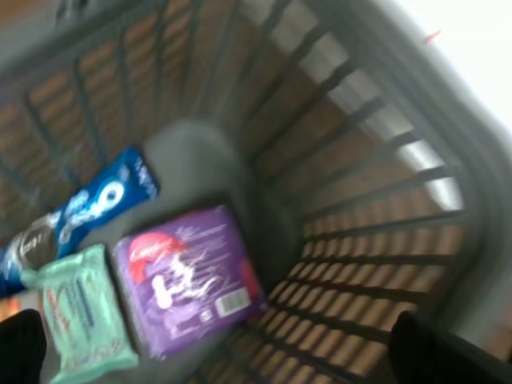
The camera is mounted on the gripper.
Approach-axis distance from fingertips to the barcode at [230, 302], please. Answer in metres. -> roughly 0.216 m
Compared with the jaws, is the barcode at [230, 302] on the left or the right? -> right
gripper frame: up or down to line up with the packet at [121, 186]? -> down
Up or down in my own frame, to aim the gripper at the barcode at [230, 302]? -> down
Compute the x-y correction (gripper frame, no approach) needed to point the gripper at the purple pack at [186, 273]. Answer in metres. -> 0.028 m left, 0.150 m down
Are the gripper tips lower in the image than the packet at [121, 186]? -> yes
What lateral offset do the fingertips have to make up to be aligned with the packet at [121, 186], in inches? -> 4.0 in left
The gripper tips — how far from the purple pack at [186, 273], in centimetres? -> roughly 26.9 cm
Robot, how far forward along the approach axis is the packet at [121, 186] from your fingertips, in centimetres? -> roughly 28.8 cm
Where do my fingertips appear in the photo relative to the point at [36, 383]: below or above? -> above
